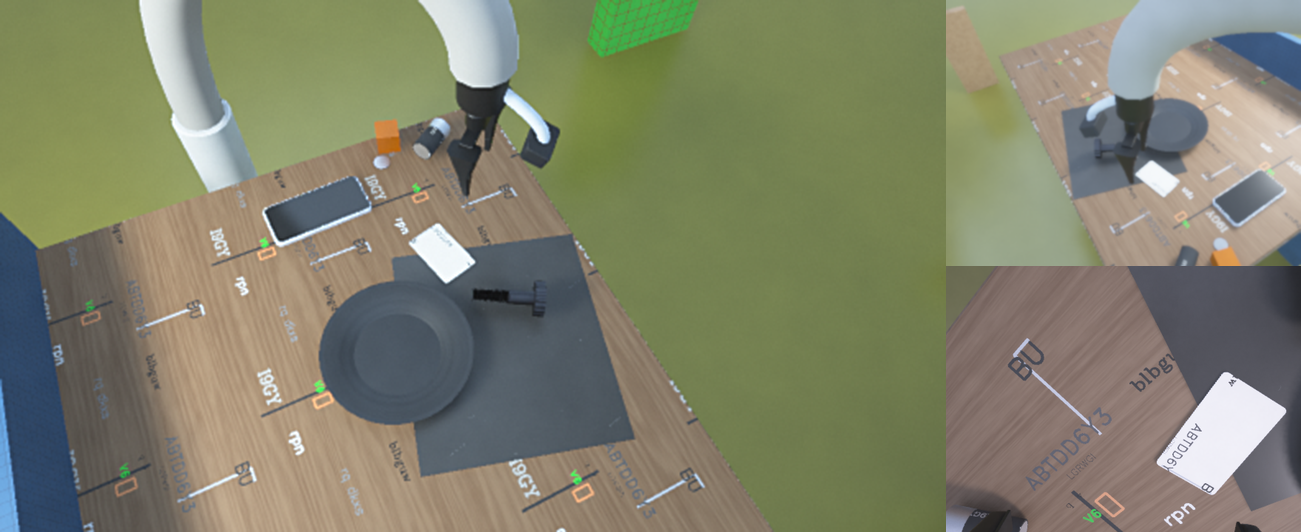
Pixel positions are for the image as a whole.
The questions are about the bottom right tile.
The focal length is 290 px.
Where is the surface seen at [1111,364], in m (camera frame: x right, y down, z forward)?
(-0.008, -0.024, 0.202)

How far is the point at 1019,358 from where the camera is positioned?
8.03 inches

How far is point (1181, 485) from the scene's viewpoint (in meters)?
0.230

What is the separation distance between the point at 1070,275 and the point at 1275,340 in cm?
13.9

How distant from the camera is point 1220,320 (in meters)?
0.188

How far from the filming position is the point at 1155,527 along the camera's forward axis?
246 millimetres

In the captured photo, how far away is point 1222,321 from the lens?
0.616ft

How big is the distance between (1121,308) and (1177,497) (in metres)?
0.152

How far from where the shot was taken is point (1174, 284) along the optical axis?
182 millimetres

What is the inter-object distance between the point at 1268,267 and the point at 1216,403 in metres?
0.090

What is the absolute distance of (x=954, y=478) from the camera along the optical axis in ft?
0.790

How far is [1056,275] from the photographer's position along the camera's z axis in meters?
0.185

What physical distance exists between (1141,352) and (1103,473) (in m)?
0.100

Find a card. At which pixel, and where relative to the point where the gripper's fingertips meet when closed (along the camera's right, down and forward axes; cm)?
[1220,433], offset (7.1, -1.6, 11.7)

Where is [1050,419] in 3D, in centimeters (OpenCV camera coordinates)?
(-5.5, 1.6, 21.8)
